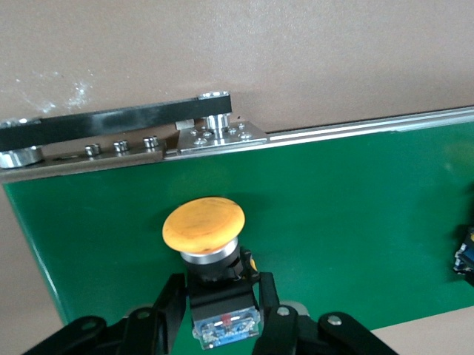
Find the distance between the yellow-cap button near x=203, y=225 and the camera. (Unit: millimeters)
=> 128 millimeters
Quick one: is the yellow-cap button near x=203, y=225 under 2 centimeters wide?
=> nope
